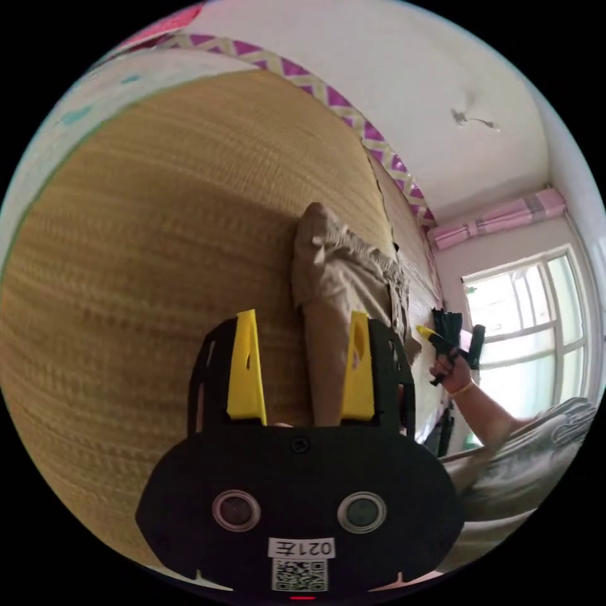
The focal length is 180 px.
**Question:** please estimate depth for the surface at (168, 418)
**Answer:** ~143 millimeters

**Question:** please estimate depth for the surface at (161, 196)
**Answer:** ~174 millimeters

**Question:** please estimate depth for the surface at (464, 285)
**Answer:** ~1674 millimeters

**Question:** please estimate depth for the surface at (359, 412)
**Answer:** ~63 millimeters

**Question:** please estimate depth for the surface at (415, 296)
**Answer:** ~825 millimeters

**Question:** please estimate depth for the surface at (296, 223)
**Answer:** ~332 millimeters

